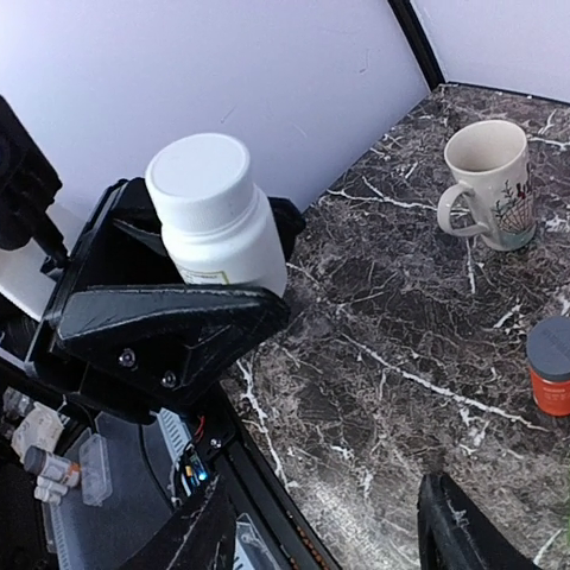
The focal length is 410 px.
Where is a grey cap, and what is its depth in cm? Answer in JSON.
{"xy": [558, 339], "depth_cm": 27.6}
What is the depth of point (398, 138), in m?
0.714
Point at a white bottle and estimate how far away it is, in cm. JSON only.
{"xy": [221, 240], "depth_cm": 10.7}
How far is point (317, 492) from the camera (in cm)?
41.1
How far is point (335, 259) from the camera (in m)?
0.610
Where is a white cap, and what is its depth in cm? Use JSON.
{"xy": [200, 184], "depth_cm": 9.7}
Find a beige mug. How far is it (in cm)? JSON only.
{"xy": [487, 153], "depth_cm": 42.4}
